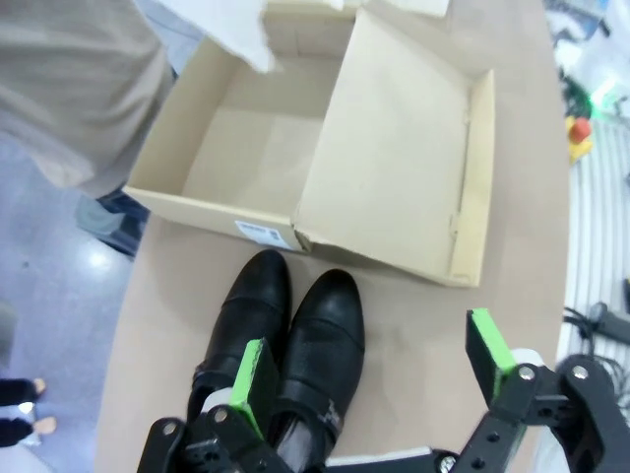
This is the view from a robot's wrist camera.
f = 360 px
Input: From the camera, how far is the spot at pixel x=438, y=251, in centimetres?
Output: 41.6 centimetres, roughly.
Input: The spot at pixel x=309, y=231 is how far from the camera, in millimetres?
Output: Roughly 335 millimetres.
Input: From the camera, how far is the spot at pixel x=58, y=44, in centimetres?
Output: Looks like 36.6 centimetres.
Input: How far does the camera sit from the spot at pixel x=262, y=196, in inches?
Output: I'd say 18.8 inches.
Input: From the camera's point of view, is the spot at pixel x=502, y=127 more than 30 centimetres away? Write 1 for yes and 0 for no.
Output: 1
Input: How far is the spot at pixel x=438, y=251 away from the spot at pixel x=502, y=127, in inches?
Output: They're about 9.2 inches apart.
